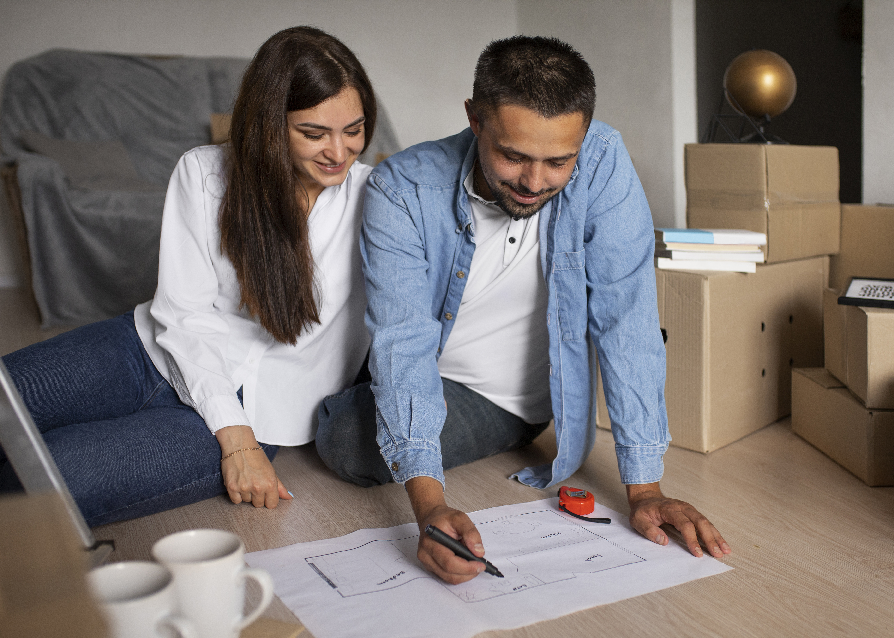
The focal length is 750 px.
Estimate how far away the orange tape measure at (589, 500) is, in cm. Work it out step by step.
Edge pixels: (558, 502), (610, 519)
Actual span: about 9.0 cm
Span in pixels = sqrt((610 - 558)^2 + (519 - 502)^2) = 55 px
Distance from the camera = focal length * actual span / span in pixels = 750 * 9.0 / 55 = 122.7 cm
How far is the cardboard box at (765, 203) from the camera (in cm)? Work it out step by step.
Edge pixels: (686, 202), (840, 203)
Actual span: about 37.4 cm
Span in pixels = sqrt((840 - 686)^2 + (203 - 202)^2) = 154 px
Distance from the camera = focal length * actual span / span in pixels = 750 * 37.4 / 154 = 182.1 cm
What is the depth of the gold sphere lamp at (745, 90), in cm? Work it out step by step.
Edge pixels: (752, 48), (752, 143)
Actual span: about 27.0 cm
Span in pixels = 143 - 48 = 95 px
Distance from the camera = focal length * actual span / span in pixels = 750 * 27.0 / 95 = 213.2 cm
